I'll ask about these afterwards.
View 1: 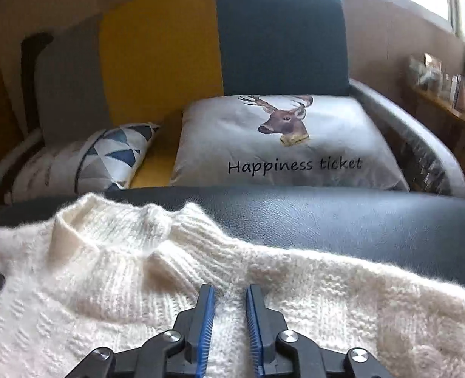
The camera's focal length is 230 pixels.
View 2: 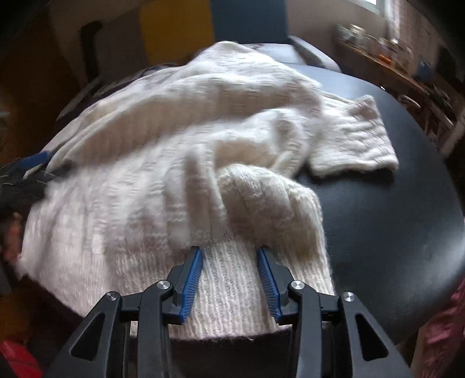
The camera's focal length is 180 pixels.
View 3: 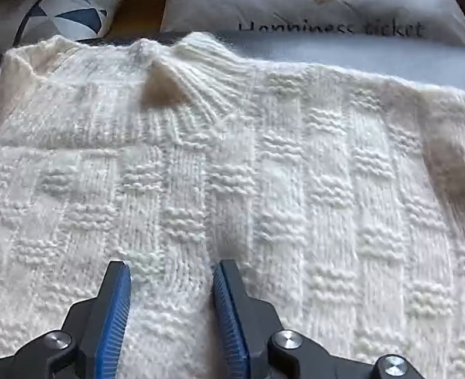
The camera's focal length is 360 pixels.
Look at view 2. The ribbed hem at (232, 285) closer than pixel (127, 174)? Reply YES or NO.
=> YES
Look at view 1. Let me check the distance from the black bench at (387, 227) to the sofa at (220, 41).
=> Around 62.7 cm.
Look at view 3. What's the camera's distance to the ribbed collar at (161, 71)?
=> Depth: 16.8 cm.
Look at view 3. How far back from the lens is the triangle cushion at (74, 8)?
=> The triangle cushion at (74, 8) sits about 52.7 cm away.
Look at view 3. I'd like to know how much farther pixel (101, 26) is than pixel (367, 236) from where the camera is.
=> Around 43.8 cm, I think.
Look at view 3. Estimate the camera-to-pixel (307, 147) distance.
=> 14.7 cm, roughly.
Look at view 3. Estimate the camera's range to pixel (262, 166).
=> I'd say 14.2 cm.
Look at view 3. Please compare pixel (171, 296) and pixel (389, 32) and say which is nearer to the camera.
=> Pixel (171, 296), it seems.
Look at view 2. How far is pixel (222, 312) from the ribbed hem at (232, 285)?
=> Just about 1.9 cm.
